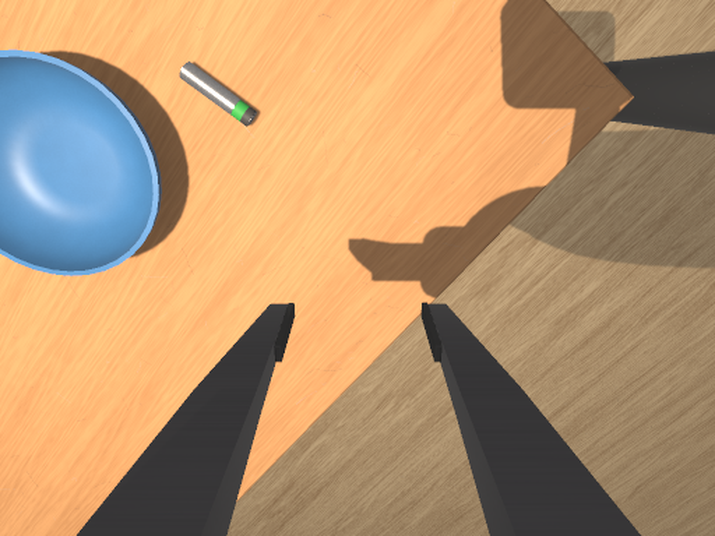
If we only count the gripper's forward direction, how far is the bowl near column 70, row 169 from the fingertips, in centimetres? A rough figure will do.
About 11cm.
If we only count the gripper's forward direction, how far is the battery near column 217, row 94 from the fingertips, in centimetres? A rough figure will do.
About 10cm.
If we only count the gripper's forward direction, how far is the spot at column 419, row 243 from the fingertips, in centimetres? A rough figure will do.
About 11cm.
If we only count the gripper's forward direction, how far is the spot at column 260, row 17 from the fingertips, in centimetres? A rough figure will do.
About 11cm.
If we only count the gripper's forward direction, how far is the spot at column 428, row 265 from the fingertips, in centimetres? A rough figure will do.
About 11cm.
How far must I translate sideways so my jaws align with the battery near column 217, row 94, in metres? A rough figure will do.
0.08m left.
